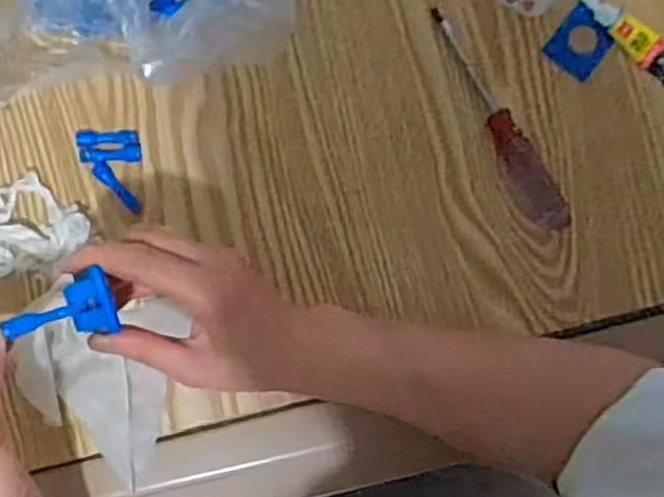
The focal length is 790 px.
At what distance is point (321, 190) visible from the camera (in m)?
0.497

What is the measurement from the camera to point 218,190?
49.0cm

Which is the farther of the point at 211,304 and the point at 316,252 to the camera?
the point at 316,252

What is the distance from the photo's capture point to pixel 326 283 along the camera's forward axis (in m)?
0.486

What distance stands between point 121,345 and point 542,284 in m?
0.259

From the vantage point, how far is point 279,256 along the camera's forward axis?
1.596ft

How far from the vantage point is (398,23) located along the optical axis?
51.2 centimetres

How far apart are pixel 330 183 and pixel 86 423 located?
21.1 cm

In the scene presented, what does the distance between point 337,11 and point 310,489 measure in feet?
0.976

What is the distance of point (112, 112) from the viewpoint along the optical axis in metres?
0.495

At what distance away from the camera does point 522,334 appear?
0.491 metres

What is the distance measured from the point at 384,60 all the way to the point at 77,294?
244mm

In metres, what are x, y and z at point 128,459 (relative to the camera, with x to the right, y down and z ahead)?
(-0.127, 0.131, 0.464)

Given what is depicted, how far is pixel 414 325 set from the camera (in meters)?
0.483

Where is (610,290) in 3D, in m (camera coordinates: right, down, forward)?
(0.166, 0.029, 0.502)

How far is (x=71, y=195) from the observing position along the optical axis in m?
0.483

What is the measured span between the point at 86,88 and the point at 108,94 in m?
0.014

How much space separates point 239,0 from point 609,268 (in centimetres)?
26.7

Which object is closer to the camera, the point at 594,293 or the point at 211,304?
the point at 211,304

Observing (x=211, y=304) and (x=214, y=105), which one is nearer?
(x=211, y=304)

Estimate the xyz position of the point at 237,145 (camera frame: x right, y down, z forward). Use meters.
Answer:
(-0.060, -0.061, 0.496)
